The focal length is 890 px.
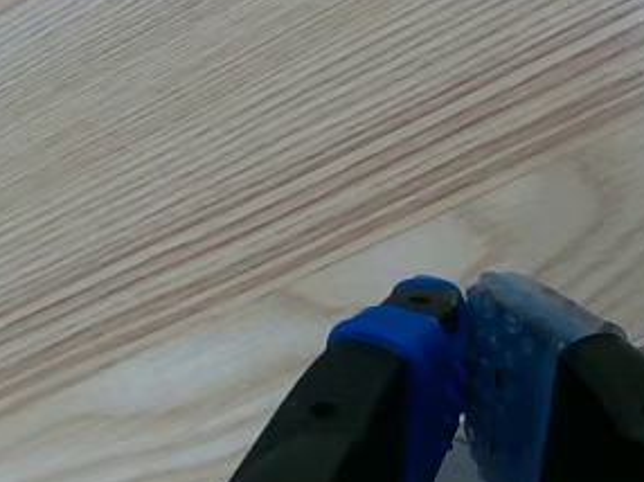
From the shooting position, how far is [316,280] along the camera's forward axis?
6.29 inches

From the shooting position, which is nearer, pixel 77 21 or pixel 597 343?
pixel 597 343

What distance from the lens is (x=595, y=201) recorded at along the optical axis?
5.66 inches

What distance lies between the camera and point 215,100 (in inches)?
6.95

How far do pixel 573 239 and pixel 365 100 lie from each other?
1.83 inches

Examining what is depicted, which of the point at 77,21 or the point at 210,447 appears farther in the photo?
the point at 77,21

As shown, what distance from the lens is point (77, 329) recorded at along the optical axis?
0.581ft

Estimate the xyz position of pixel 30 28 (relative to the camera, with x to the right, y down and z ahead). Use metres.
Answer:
(-0.062, -0.046, 0.198)

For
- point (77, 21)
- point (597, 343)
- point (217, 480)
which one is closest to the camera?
point (597, 343)

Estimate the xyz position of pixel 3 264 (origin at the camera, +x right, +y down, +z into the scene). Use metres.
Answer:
(-0.065, 0.005, 0.187)

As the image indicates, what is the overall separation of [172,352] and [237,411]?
0.02m

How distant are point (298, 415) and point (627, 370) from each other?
0.03 m

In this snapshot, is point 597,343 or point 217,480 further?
point 217,480

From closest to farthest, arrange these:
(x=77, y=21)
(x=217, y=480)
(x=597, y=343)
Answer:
(x=597, y=343) < (x=217, y=480) < (x=77, y=21)

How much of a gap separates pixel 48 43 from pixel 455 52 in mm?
90

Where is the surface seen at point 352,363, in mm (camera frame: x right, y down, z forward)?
(3, 14, 98)

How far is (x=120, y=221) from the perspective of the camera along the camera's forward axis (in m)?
0.18

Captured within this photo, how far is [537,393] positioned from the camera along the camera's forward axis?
3.76 inches

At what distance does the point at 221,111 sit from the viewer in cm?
17.5

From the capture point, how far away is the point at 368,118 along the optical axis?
0.16 metres

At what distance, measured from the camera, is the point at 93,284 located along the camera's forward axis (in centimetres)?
17.8

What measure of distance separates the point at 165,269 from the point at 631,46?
9.4 cm

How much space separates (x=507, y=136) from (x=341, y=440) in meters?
0.09
